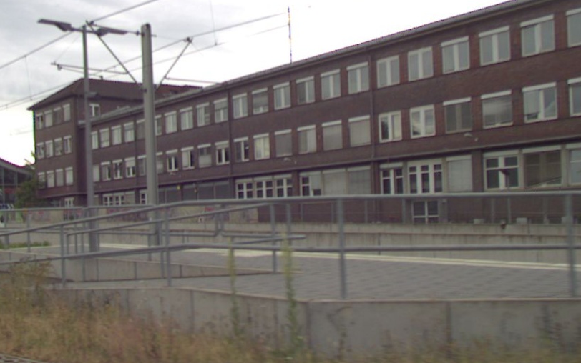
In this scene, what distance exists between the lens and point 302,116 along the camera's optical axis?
57927 millimetres

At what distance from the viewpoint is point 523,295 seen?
6.58 meters

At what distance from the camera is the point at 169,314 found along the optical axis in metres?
7.44

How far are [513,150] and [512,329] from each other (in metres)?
41.1

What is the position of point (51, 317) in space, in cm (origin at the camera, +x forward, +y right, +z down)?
(847, -296, 164)

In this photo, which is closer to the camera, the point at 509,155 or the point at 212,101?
the point at 509,155

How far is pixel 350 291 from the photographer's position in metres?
7.05

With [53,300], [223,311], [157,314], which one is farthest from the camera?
[53,300]

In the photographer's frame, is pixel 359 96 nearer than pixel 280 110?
Yes

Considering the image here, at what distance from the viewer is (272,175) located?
59.8 metres

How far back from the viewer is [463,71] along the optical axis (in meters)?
48.1

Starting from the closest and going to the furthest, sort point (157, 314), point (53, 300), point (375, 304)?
point (375, 304) → point (157, 314) → point (53, 300)

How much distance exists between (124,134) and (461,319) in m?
74.1

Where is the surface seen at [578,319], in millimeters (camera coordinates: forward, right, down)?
(6330, 2353, 1127)

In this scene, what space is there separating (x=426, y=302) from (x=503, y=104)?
41804mm

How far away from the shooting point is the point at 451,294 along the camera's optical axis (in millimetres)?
6683

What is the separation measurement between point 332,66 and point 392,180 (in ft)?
33.1

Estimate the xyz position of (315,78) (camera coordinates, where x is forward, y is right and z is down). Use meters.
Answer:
(57.08, 1.76, -7.85)

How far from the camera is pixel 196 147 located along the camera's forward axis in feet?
223

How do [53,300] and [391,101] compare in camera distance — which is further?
[391,101]

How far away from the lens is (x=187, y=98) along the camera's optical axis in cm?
6769

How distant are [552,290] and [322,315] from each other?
7.72ft

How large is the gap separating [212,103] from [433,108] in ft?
77.1
